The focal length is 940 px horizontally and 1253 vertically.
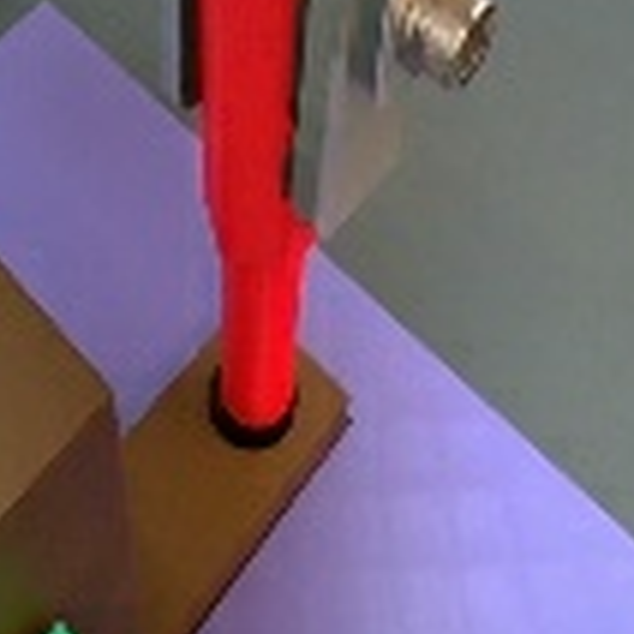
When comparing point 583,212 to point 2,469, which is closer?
point 2,469

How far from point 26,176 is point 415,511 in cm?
11.6

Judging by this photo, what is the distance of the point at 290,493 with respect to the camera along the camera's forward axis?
0.20 m

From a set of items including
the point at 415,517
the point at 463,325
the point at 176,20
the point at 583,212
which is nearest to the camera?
the point at 176,20

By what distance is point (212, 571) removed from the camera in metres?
0.18

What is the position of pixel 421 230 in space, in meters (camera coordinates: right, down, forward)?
(0.033, -0.021, 0.309)

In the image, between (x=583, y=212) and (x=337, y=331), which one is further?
(x=583, y=212)

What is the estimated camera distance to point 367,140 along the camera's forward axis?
0.14 meters

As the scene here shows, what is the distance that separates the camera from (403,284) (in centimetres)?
29.8

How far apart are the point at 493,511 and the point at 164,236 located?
0.300 feet

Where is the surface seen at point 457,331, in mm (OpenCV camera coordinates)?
(42, 3, 292)

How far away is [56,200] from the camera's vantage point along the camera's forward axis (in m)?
0.23

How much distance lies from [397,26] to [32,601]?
0.07m

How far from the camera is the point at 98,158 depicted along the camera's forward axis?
0.24 m

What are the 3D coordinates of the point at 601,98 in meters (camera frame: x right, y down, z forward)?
(0.100, -0.058, 0.342)

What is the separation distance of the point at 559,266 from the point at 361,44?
19.4 centimetres

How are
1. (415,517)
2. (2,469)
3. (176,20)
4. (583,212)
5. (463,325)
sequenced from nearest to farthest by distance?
(2,469) < (176,20) < (415,517) < (463,325) < (583,212)

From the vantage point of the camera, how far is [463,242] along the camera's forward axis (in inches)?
12.12

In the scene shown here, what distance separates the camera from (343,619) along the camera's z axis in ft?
0.62

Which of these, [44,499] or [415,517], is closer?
[44,499]

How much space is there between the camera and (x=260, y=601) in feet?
0.62

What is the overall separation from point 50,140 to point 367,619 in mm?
124

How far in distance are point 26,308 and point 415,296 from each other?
18.9 centimetres
